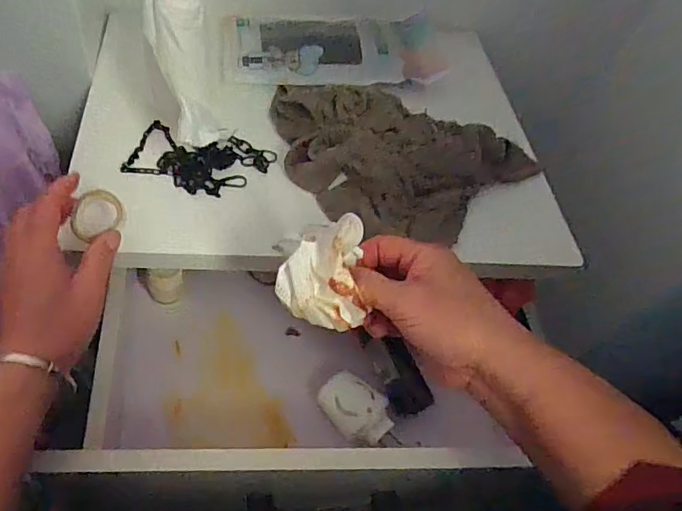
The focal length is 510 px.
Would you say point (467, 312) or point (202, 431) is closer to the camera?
point (467, 312)

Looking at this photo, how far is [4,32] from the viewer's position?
0.47 metres

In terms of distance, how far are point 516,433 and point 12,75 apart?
1.825 feet

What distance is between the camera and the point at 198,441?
1.550ft

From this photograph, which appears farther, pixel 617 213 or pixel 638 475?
pixel 617 213

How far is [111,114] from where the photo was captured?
0.49m

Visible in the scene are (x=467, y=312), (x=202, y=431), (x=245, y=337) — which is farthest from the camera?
(x=245, y=337)

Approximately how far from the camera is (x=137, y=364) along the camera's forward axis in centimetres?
49.3

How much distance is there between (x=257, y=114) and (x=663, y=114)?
474 millimetres

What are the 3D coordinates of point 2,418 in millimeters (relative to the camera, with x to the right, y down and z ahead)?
(-194, 94, 265)

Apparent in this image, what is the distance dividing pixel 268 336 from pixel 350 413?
123mm

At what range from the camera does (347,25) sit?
60.8cm

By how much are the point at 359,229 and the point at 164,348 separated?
0.927 feet

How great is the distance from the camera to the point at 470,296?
325 mm

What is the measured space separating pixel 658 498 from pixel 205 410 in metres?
0.35

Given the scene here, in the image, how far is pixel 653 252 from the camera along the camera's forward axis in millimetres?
604

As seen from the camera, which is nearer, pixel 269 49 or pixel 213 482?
pixel 213 482

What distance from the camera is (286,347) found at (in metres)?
0.55

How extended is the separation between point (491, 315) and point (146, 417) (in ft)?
1.10

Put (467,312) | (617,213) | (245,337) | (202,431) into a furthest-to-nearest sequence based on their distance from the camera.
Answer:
(617,213)
(245,337)
(202,431)
(467,312)

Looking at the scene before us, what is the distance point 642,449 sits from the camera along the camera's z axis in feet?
0.98

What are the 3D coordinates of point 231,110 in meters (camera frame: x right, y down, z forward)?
(-0.114, -0.150, 0.523)

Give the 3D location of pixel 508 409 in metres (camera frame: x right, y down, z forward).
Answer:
(0.095, 0.091, 0.322)
